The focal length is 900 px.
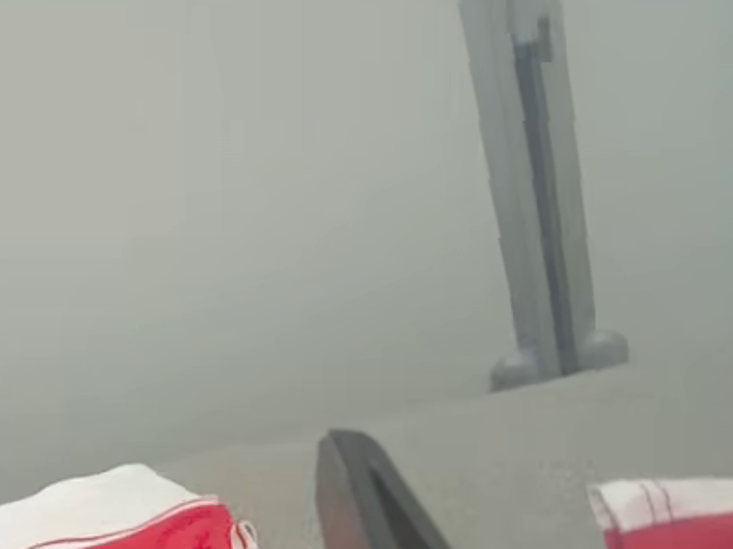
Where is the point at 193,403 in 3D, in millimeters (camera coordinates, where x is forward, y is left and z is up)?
(812, 156, -117)

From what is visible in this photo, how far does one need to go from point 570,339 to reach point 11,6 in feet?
1.755

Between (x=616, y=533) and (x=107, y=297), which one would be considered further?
(x=107, y=297)

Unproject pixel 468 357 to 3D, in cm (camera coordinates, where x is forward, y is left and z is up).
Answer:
(82.6, -8.3, -7.4)

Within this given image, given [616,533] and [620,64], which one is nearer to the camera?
[616,533]

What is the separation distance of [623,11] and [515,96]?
9.1 cm

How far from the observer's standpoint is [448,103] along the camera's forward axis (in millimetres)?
756

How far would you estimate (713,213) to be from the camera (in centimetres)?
80.8

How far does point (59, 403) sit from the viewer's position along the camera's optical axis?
79.7 cm

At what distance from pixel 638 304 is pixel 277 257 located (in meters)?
0.299

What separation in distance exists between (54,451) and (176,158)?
306 mm

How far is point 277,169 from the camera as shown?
0.755 metres

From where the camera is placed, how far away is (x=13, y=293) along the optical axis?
0.760 meters

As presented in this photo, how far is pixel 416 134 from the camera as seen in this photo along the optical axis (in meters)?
0.760

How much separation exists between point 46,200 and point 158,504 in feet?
1.232

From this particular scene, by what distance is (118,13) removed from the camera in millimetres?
702

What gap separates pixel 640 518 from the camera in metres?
0.289

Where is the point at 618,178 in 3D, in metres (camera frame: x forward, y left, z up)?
(0.790, -0.188, 0.071)

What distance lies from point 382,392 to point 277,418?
0.095m

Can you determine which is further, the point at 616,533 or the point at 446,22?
the point at 446,22

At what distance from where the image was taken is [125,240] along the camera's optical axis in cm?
75.7
